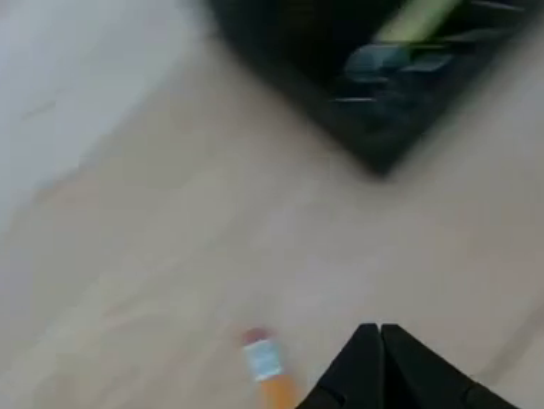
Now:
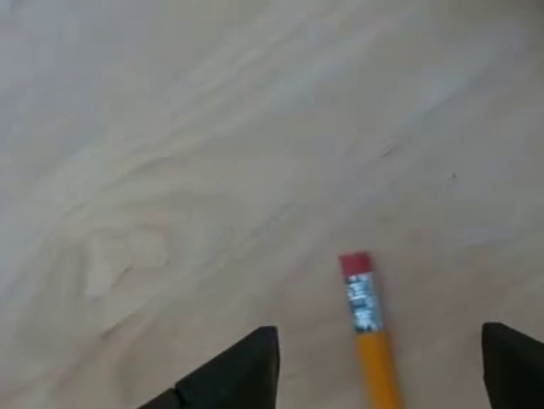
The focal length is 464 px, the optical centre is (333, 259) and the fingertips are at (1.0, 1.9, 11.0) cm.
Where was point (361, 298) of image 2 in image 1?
[266, 355]
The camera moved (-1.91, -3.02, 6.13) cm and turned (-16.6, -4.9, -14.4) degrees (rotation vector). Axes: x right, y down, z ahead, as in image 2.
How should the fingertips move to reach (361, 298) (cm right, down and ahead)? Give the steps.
In image 1: (266, 355)
Lens distortion: small
With the camera's turn undone = (266, 355) rotated by (16.6, 4.9, 14.4) degrees = (302, 206)
Disparity in y = 206 - 298 = -92 px
Pixels from centre = 206 - 259 = -53 px
Depth = (focal length * move down - pixels from centre * move ahead) / disparity = (464 * (-3.02) - (-53) * 6.13) / (-92) = (-1401.28 - (-324.89)) / (-92) = -1076.39 / (-92) = 11.7 cm
Right of the camera = (x - centre x) * depth / focal length = (361 - 333) * 11.7 / 464 = 0.7 cm
Down from the camera = (y - centre y) * depth / focal length = (298 - 259) * 11.7 / 464 = 1.0 cm
Offset = (right, down, depth) - fingertips = (0.7, 1.0, 11.7) - (1.0, 1.9, 11.0) = (-0.3, -0.9, 0.7) cm
Is that point where the fingertips would close? maybe
